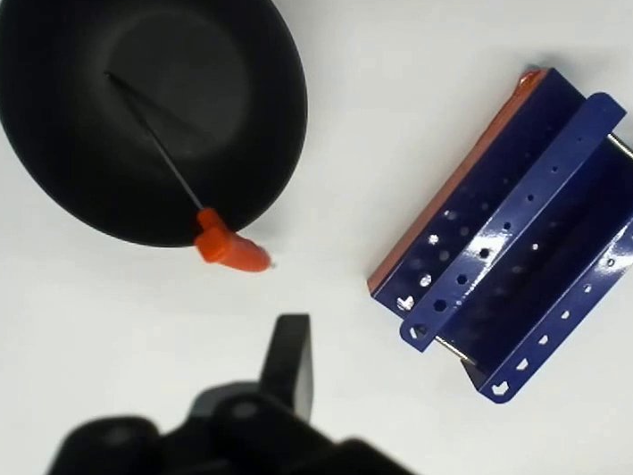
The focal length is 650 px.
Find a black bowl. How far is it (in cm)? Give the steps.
Location: (200, 48)
Edge pixels: (1, 120), (305, 120)
Size in pixels = 305 − 1 = 304 px
Physical size ≈ 17.3 cm
Distance from the camera = focal length × physical size ÷ size in pixels = 650 × 17.3 ÷ 304 = 37.0 cm
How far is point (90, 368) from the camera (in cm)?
47.8
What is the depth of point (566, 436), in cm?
54.8
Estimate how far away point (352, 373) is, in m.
0.51
